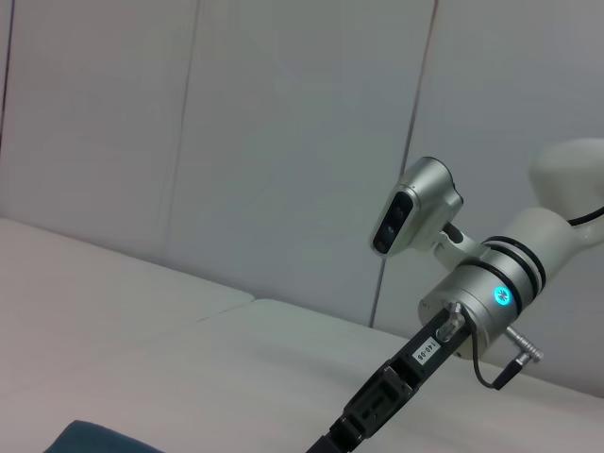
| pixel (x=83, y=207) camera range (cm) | 106.6 |
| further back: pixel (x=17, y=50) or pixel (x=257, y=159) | pixel (x=17, y=50) |
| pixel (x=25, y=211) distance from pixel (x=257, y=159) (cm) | 49.6 |
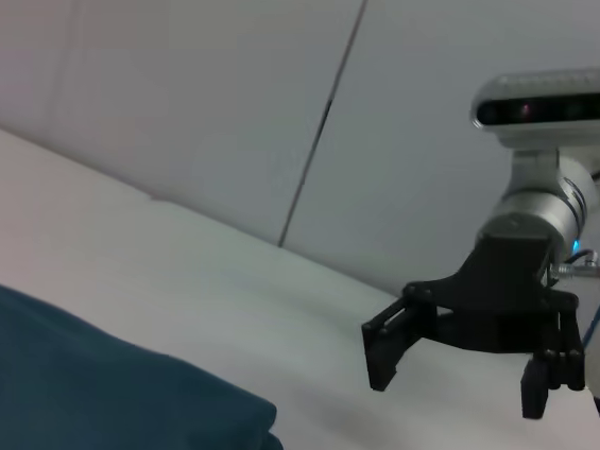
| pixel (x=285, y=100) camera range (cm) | 85.0 |
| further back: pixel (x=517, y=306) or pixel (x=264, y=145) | pixel (x=264, y=145) |
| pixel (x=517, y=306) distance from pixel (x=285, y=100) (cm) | 54.0 |
